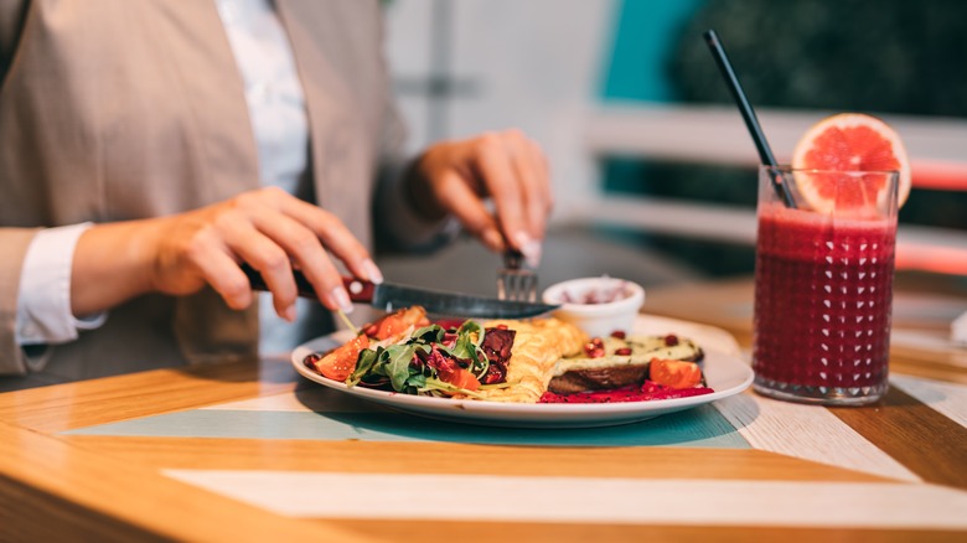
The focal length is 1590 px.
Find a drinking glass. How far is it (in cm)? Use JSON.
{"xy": [825, 285], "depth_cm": 93.3}
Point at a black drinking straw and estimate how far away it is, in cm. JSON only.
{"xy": [748, 114], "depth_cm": 99.3}
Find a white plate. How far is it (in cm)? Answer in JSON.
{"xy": [537, 413], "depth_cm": 81.7}
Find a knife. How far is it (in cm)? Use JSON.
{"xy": [417, 298], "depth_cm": 99.9}
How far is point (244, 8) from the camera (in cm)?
126.7
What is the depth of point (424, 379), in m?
0.85
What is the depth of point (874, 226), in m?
0.93
